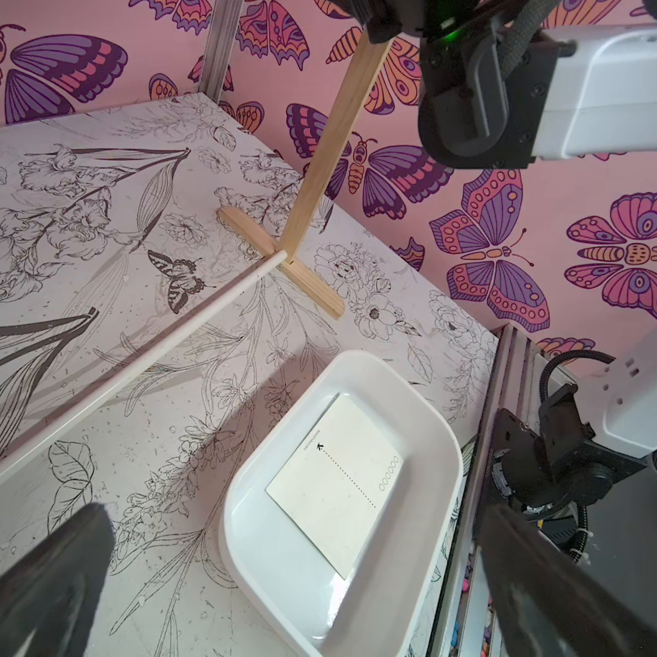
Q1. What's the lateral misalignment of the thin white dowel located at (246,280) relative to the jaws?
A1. 6.5cm to the left

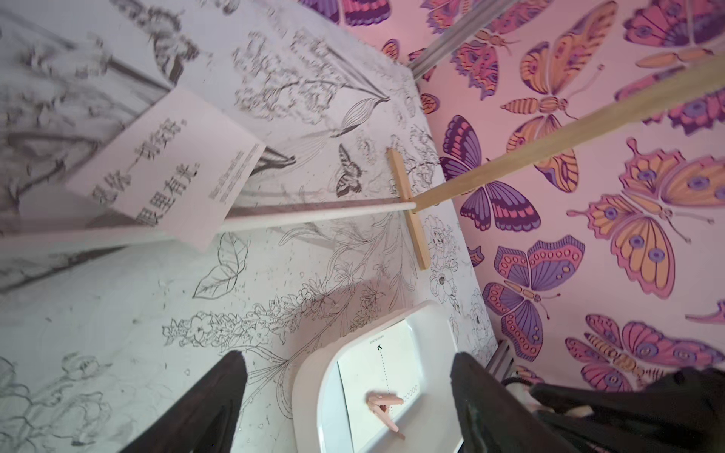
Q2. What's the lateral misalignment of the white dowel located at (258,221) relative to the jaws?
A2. 9.8cm to the left

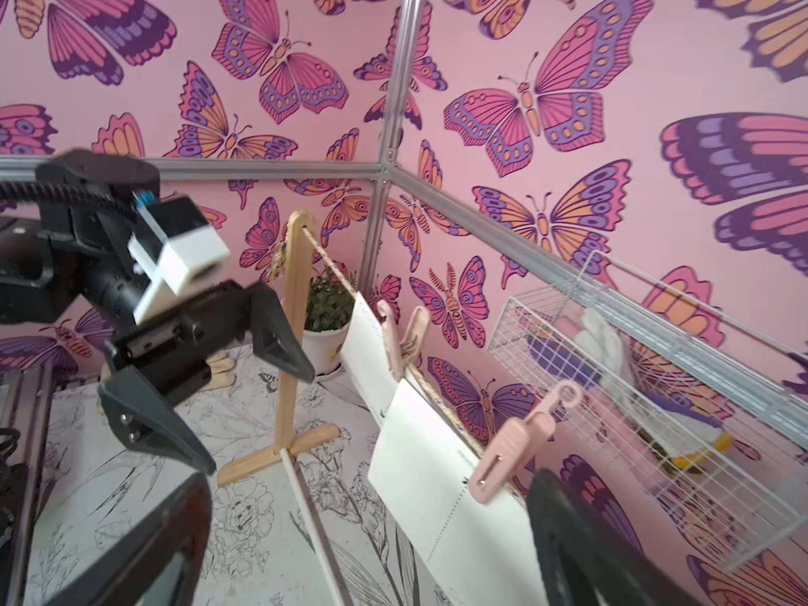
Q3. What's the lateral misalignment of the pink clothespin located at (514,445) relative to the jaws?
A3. 7.2cm to the right

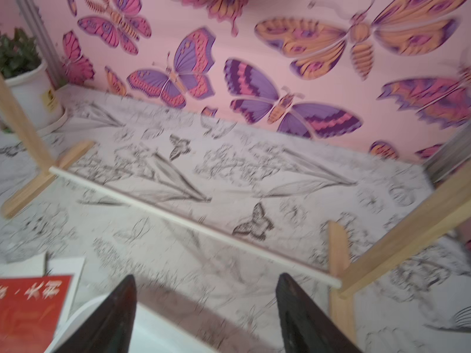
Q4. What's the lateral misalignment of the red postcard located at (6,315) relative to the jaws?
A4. 28.2cm to the left

